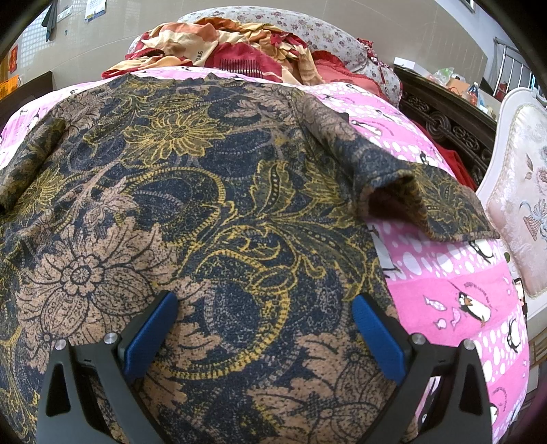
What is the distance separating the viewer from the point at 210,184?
0.142m

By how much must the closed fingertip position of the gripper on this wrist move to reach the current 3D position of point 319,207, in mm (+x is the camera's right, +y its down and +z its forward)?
(39, -55, 19)

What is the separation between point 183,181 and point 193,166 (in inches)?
0.62

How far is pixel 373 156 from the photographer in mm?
96

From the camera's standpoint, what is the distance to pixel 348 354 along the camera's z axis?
0.083 m

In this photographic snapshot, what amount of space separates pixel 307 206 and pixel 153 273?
0.110 meters

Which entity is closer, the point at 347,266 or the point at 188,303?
the point at 188,303

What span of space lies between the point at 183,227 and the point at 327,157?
5.22 inches

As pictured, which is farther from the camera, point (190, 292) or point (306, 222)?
point (306, 222)

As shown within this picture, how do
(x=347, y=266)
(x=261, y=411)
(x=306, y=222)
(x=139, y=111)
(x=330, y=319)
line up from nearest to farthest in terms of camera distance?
(x=261, y=411), (x=330, y=319), (x=347, y=266), (x=306, y=222), (x=139, y=111)

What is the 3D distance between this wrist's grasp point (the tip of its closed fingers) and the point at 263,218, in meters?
0.046

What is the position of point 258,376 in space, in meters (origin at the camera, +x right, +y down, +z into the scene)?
(-0.003, 0.063, 0.076)

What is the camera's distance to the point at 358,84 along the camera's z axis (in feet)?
1.993

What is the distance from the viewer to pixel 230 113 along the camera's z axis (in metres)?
0.184

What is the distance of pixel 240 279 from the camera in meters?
0.108

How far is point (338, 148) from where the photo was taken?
0.116 metres

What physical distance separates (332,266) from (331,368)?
0.059 meters

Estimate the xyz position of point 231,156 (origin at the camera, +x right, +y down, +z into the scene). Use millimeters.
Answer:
(-26, -62, 158)

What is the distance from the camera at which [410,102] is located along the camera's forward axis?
78.0cm

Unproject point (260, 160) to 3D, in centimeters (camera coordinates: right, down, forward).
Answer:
(-0.4, -5.9, 16.1)

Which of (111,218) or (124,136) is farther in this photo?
(124,136)

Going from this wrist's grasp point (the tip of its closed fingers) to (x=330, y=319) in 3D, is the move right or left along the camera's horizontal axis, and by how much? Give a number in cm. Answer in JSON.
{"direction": "right", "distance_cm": 3.2}

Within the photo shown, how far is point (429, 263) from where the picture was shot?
149 mm

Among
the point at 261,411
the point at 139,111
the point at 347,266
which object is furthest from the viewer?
the point at 139,111

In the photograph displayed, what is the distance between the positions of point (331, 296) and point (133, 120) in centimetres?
24.2

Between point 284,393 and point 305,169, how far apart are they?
0.524ft

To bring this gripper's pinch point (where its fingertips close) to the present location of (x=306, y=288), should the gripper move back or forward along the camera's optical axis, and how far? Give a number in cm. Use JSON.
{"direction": "back", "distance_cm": 2.2}
